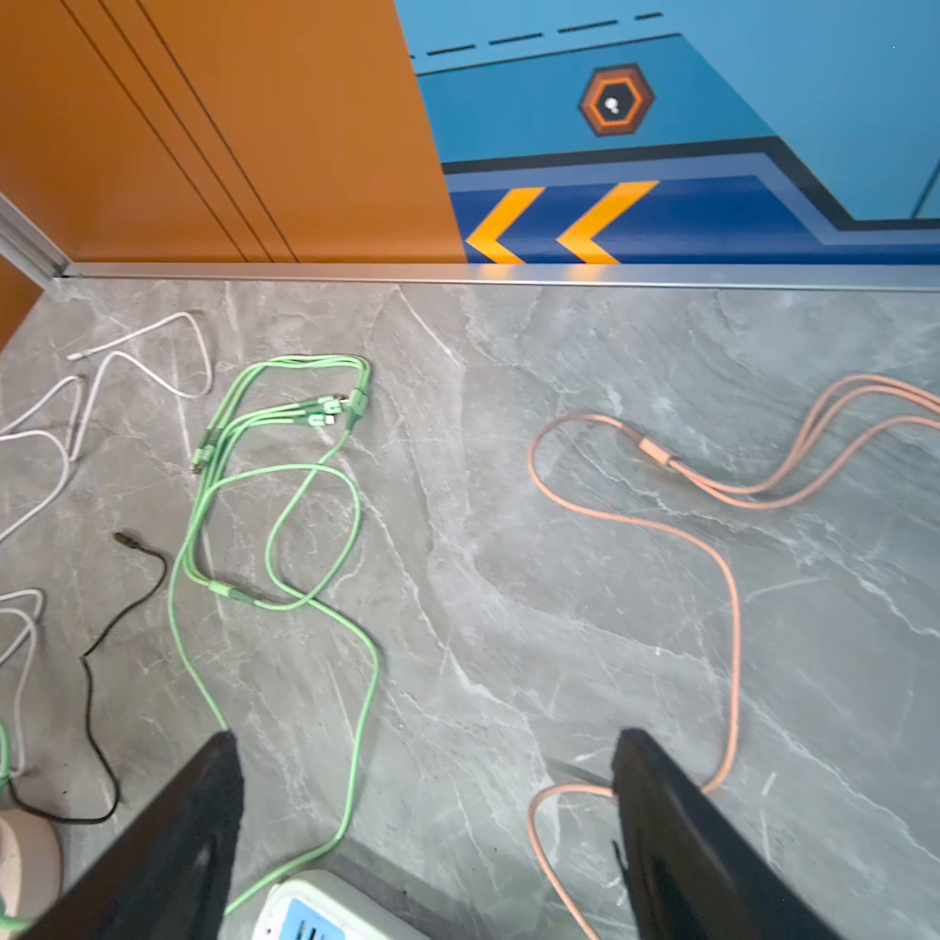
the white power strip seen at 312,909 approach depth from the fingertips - 0.079 m
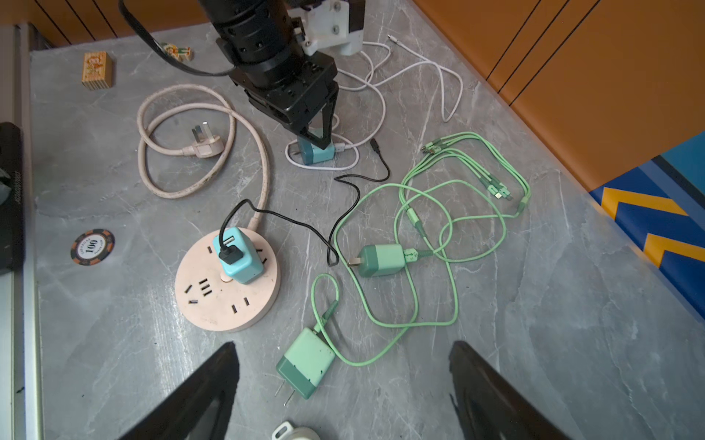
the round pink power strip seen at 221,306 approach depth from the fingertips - 0.117 m
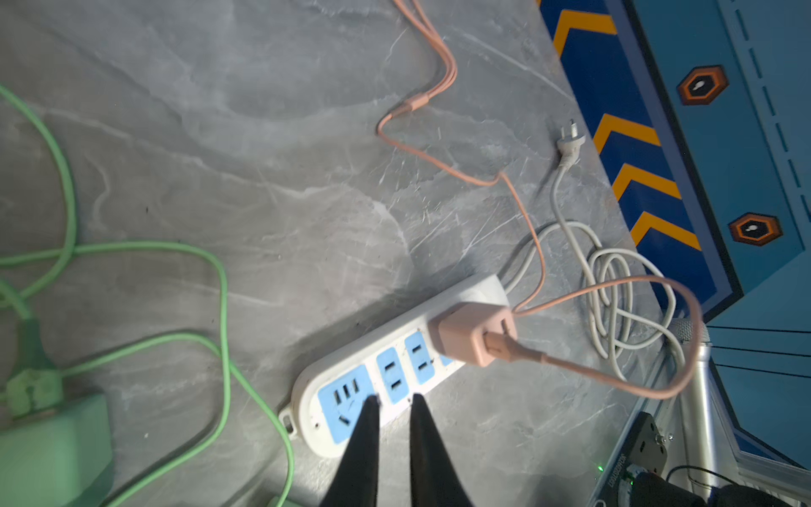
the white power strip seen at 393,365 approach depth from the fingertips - 0.082 m
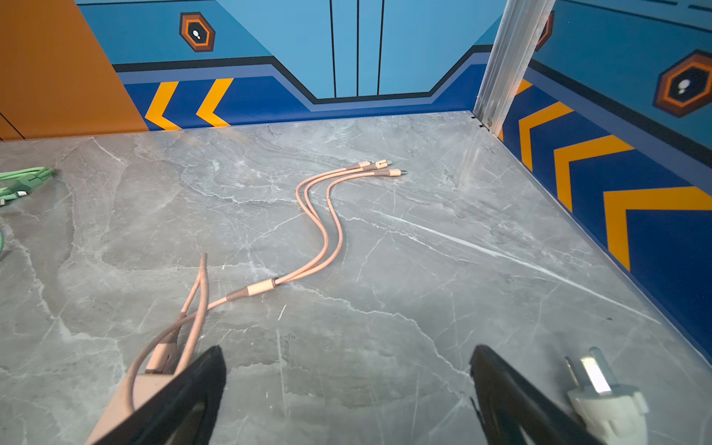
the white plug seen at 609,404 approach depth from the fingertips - 0.015 m
